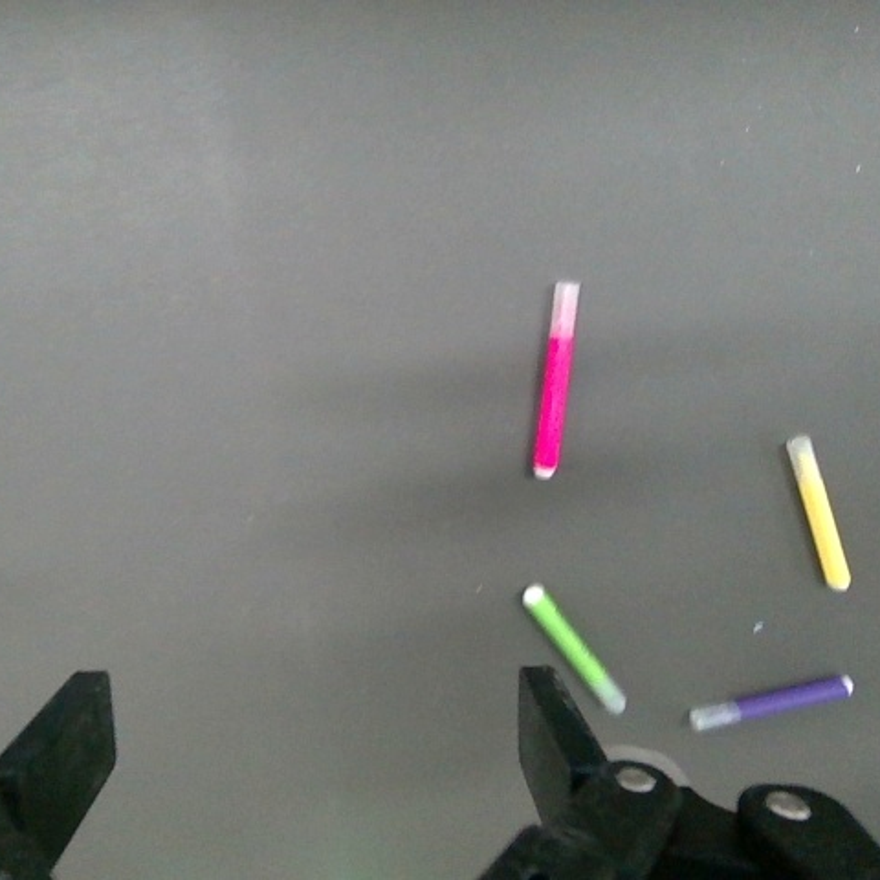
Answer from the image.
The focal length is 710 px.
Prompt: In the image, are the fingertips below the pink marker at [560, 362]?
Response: yes

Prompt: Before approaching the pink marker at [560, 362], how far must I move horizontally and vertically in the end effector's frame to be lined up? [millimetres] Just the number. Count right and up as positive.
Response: [+141, +92]

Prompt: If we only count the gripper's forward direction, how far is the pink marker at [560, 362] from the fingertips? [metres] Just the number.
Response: 0.317

